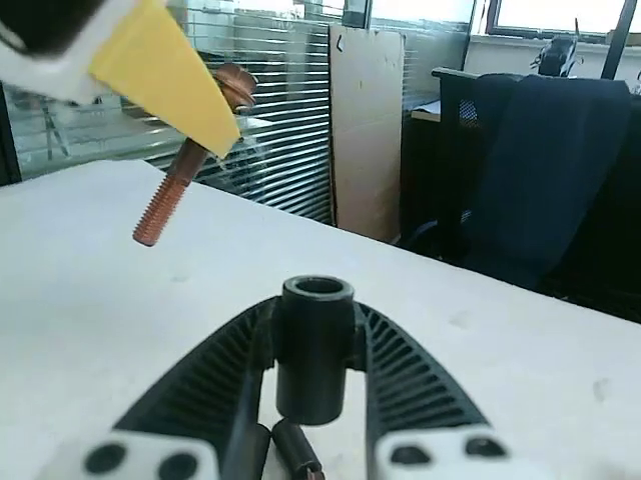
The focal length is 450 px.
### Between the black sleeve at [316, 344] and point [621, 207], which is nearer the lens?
The black sleeve at [316, 344].

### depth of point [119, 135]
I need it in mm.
Around 1019 millimeters.

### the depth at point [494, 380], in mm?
Around 322 millimeters.

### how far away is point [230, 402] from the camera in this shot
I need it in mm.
Around 90 millimeters.

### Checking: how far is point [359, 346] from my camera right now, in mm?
Around 120 millimeters.

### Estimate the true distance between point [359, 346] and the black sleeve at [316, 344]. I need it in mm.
Around 11 millimeters.

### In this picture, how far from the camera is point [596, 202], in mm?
Around 639 millimeters.

